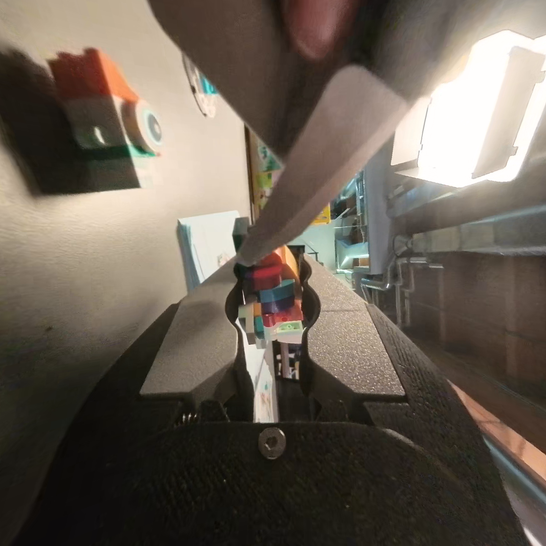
<question>Along the viewing direction, how far away is the spot at pixel (485, 336) in millimetres? Tell me briefly.</question>
<answer>3014 mm, roughly.</answer>
<question>Which is the more faraway one, the spot at pixel (248, 297) or the spot at pixel (260, 532)? Tell me briefly.</question>
<answer>The more distant is the spot at pixel (248, 297).</answer>
<question>Distance of the spot at pixel (414, 325) from camera < 8000 mm? Answer yes or no.</question>
<answer>yes</answer>
<question>Which one's further back, the spot at pixel (418, 285) or the spot at pixel (154, 161)? Tell me briefly.</question>
<answer>The spot at pixel (418, 285) lies farther out.</answer>
<question>I'm wondering how far the spot at pixel (115, 256) is from the spot at pixel (418, 285). Use millimetres. Tell me briefly.</question>
<answer>About 5141 mm apart.</answer>
<question>How far away from the viewer does the spot at pixel (115, 256) sit in millimetres? Tell me briefly.</question>
<answer>I'd estimate 94 mm.</answer>
<question>Length of the straight line joining the spot at pixel (248, 297) and the spot at pixel (414, 325) in millimetres? Tell me briefly.</question>
<answer>It comes to 5453 mm.</answer>
